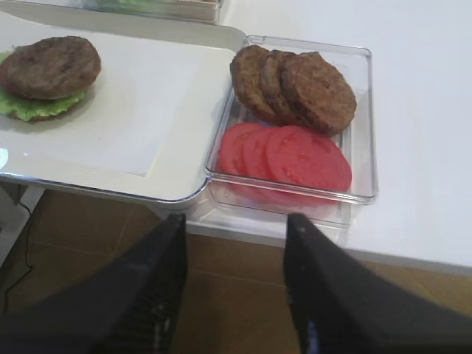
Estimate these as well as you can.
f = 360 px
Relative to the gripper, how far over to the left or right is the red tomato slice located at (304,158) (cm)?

right: 6.0 cm

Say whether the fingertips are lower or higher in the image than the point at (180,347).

higher

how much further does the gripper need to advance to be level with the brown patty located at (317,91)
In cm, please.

about 24.0 cm

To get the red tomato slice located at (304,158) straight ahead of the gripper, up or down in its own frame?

down

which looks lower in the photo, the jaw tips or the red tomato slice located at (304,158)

the jaw tips

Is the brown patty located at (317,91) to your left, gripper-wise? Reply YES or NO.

NO

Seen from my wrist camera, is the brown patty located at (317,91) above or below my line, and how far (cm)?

up: 0.7 cm

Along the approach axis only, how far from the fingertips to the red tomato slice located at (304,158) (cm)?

about 19.3 cm

